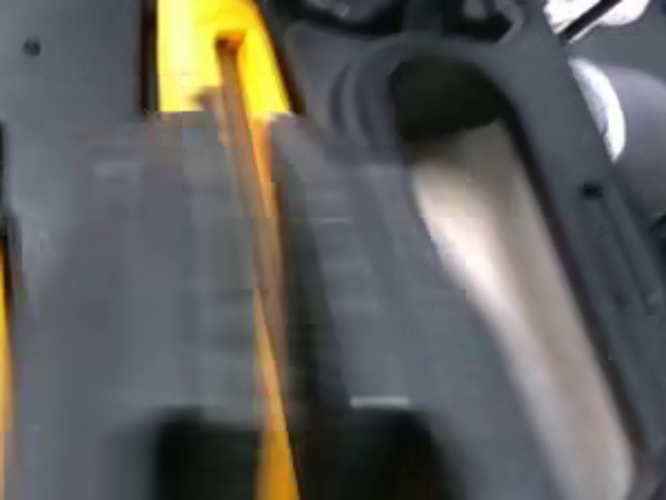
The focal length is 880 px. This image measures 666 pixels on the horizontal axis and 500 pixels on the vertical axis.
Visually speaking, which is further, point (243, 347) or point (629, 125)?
point (629, 125)

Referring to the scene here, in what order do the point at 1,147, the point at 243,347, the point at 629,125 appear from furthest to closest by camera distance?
the point at 629,125 → the point at 1,147 → the point at 243,347

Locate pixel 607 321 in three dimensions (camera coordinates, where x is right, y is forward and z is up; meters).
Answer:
(0.044, 0.152, -0.011)

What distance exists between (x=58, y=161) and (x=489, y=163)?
3.51 inches

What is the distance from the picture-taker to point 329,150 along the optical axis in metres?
0.081

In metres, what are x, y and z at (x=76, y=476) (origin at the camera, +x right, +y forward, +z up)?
(-0.018, 0.060, -0.016)

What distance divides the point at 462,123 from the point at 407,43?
0.022 m

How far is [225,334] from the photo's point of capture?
0.063 m

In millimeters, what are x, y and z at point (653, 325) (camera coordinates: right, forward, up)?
(51, 153, -12)

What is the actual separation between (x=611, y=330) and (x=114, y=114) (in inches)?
3.50

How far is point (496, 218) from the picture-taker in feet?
0.586

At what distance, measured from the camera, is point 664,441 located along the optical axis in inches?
5.54

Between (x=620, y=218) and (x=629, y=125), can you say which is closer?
(x=620, y=218)

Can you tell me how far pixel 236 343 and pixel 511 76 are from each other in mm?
130

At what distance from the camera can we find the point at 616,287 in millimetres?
156

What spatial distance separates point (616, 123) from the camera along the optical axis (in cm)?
39.4

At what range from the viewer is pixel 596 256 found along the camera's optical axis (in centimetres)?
15.9

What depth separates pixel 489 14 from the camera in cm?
19.4

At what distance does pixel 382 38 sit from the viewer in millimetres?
177

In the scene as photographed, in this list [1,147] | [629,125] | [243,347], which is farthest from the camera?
[629,125]

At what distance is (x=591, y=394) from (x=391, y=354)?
9.4cm
